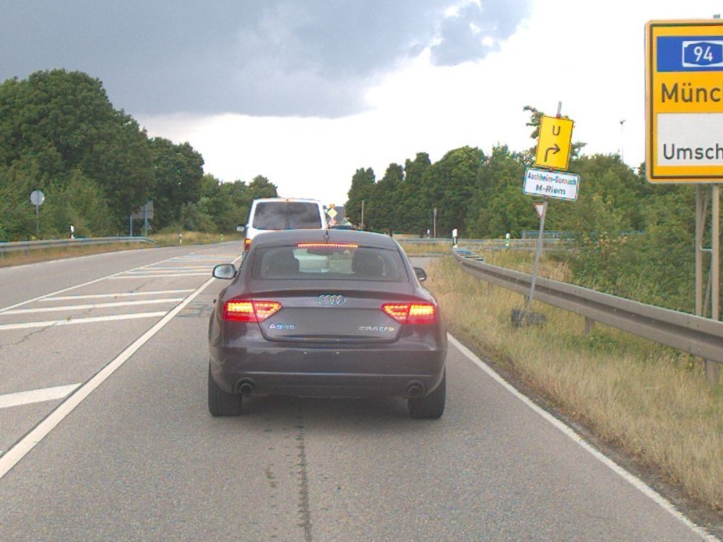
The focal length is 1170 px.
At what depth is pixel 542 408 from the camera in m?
9.66

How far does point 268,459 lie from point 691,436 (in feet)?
8.83

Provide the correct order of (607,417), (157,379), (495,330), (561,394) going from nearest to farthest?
(607,417)
(561,394)
(157,379)
(495,330)

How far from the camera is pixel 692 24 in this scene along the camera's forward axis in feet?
37.1

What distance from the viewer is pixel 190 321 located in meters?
17.6

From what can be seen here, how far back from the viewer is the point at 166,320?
684 inches

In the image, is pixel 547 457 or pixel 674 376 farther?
pixel 674 376

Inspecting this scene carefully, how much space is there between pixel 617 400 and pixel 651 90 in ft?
11.9

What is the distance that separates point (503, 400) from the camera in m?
9.98

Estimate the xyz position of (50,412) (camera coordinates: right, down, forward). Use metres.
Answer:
(-2.44, 1.06, 9.09)

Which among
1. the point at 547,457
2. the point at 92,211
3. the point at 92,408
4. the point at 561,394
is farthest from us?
the point at 92,211

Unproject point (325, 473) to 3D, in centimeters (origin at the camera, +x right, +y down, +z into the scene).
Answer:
(-23, 120, 733)

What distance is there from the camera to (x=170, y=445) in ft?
25.9

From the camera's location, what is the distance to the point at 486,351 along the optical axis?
44.2 feet

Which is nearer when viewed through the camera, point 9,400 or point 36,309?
point 9,400

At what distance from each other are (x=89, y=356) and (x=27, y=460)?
554 centimetres

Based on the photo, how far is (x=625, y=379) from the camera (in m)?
9.72

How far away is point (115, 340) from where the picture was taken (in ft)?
47.6

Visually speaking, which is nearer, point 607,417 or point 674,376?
point 607,417

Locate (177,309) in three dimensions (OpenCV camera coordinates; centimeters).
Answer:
(-312, 64, 1961)

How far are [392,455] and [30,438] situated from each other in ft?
8.20

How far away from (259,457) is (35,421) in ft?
6.97

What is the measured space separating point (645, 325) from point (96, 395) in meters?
5.06
